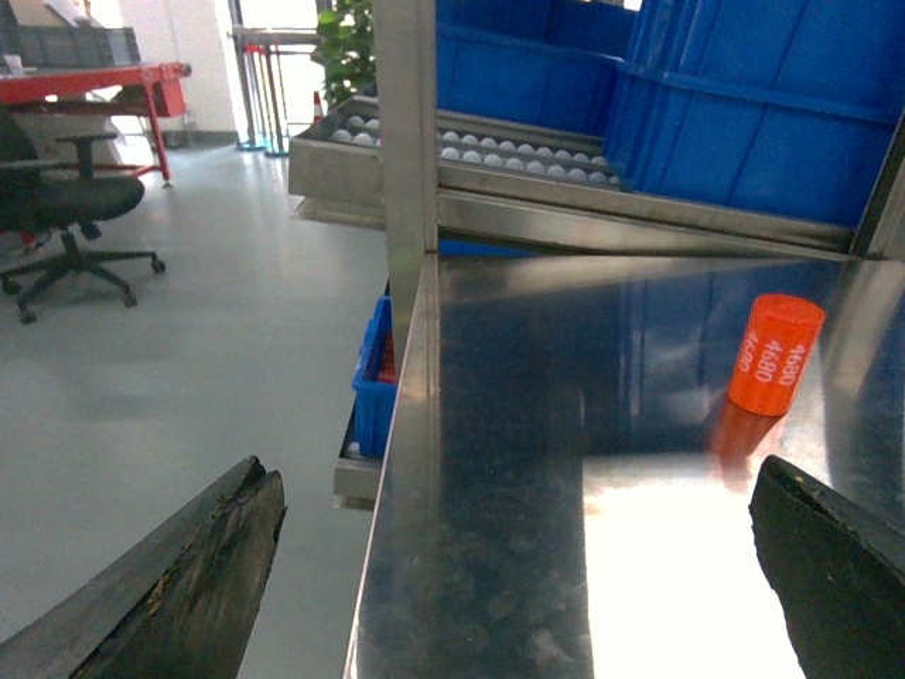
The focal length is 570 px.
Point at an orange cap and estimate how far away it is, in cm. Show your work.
Position in the image: (784, 321)
Edge pixels: (755, 411), (793, 297)
Size in the image = √((793 - 755)² + (411 - 297)²) = 120 px
Real size ≈ 9.1 cm
Distance from the camera = focal length × real size / size in the image = 570 × 9.1 / 120 = 43.2 cm
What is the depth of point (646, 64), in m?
0.824
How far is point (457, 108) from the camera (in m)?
1.185
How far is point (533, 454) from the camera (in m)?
0.394
